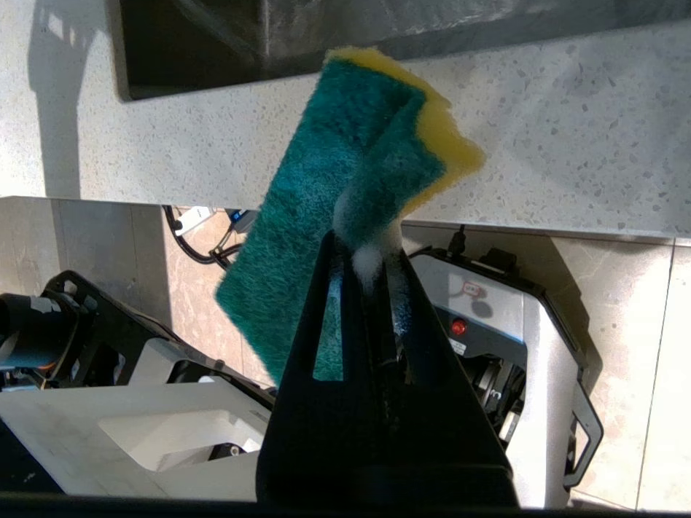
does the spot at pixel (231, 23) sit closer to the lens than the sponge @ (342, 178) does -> no
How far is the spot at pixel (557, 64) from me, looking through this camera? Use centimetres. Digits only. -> 25.2
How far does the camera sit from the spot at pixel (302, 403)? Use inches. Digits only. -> 3.0
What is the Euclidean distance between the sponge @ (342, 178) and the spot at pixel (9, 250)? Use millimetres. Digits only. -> 3137
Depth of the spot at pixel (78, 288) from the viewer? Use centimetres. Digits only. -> 58.5
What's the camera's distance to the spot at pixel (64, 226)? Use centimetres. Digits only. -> 219.6
